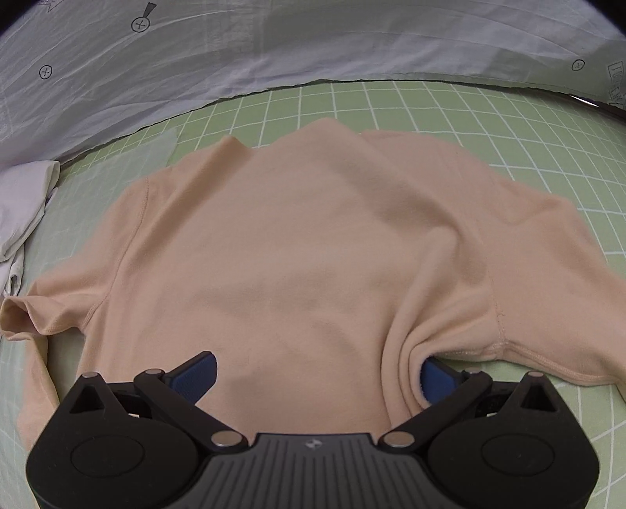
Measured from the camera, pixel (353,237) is 19.0 cm away.
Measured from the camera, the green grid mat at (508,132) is 22.3 cm away.
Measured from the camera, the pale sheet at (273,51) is 28.4 cm away.
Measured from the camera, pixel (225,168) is 23.7 cm away.
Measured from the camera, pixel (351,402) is 14.7 cm away.
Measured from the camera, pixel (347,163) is 21.3 cm away.
